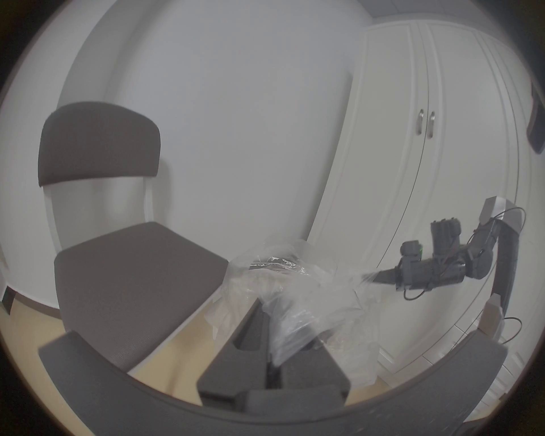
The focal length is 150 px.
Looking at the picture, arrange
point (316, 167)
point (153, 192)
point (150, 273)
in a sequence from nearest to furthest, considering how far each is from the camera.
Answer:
point (150, 273)
point (153, 192)
point (316, 167)

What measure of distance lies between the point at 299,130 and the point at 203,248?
77.9cm

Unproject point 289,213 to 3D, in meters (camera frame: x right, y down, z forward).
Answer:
(0.118, -0.034, 0.978)

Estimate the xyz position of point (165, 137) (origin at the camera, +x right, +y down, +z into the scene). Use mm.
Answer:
(-426, -325, 454)

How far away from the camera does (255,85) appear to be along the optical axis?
0.537 meters

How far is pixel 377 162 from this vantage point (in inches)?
19.74

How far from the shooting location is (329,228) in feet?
2.302

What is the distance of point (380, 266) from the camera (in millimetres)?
492

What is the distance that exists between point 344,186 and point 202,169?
652mm

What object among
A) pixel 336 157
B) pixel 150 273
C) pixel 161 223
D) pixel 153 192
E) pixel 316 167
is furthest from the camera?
pixel 316 167

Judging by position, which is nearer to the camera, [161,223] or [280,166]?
[161,223]

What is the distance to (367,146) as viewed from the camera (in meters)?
0.530

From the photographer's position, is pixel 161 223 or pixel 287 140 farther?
pixel 287 140

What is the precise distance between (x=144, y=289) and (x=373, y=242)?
28.68 inches

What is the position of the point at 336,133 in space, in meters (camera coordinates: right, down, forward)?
(0.457, -0.608, 0.904)

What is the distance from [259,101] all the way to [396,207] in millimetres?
751

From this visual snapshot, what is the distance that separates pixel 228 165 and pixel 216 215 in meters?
0.255

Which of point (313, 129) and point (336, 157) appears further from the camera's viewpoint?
point (313, 129)

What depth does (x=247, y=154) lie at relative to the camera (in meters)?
0.671

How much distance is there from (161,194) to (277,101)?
0.707 m

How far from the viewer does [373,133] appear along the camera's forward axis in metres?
0.502

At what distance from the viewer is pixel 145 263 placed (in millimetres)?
263

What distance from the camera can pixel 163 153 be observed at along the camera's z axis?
47.7cm
